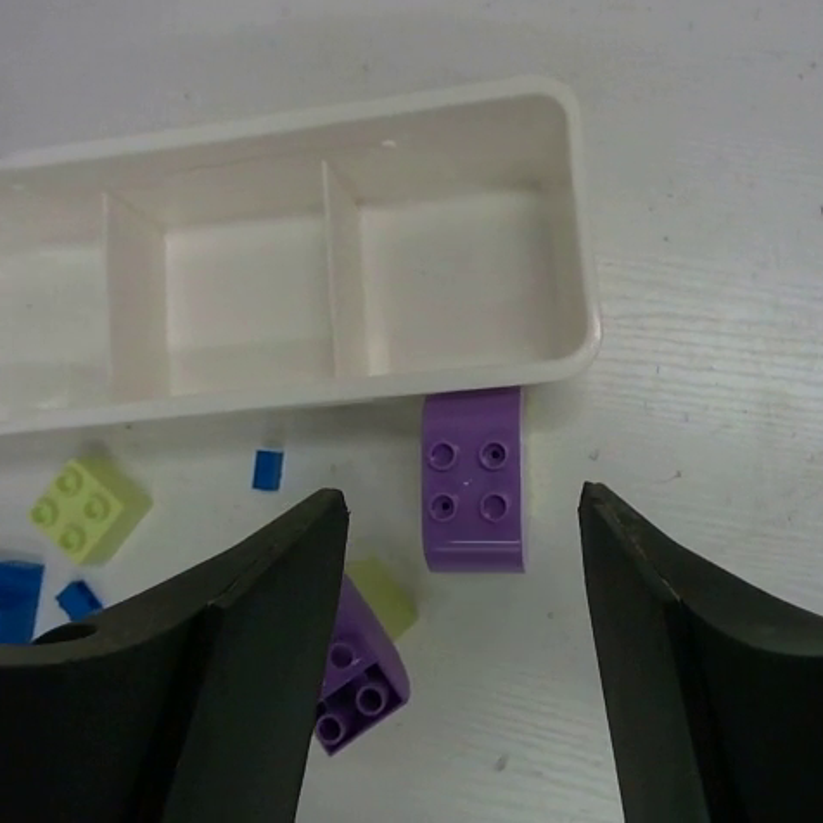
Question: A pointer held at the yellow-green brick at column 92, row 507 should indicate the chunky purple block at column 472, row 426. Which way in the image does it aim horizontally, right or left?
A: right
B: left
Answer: A: right

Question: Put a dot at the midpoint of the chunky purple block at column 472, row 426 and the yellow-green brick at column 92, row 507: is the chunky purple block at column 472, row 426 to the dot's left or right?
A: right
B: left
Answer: A: right

